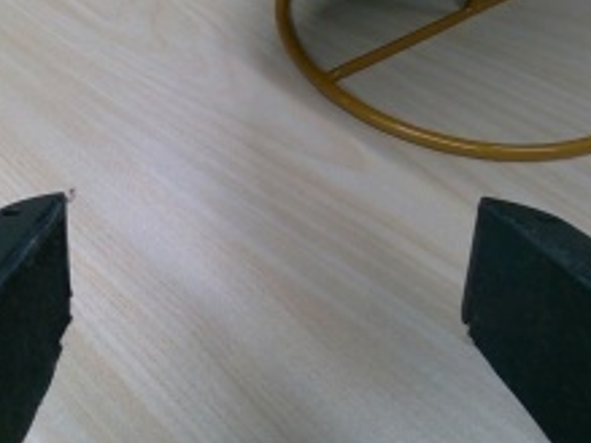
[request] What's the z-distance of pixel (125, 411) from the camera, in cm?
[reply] 15.1
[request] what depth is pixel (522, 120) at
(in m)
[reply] 0.223
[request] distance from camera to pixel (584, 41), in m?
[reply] 0.250
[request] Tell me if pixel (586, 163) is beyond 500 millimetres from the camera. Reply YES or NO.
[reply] NO
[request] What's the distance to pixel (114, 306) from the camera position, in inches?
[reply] 6.6
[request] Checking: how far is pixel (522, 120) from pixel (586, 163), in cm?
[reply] 2.6
